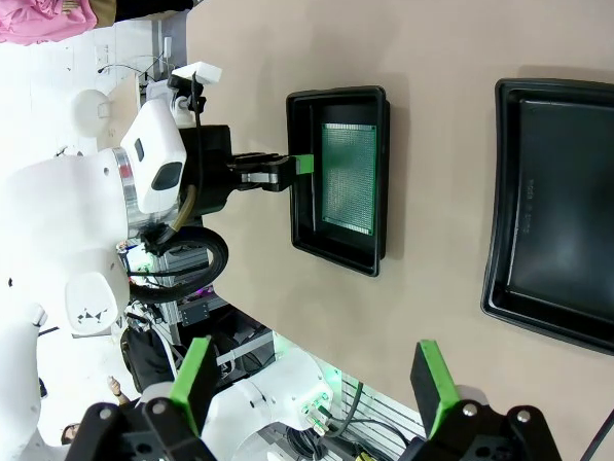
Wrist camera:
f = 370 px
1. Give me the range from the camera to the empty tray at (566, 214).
about 239 mm
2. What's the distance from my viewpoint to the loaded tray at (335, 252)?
about 421 mm
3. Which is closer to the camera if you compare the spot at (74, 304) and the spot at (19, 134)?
the spot at (74, 304)
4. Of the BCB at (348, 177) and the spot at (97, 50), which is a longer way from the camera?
the spot at (97, 50)
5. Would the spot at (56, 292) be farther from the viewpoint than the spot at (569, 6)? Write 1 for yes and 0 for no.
1
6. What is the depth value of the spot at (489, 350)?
about 316 mm
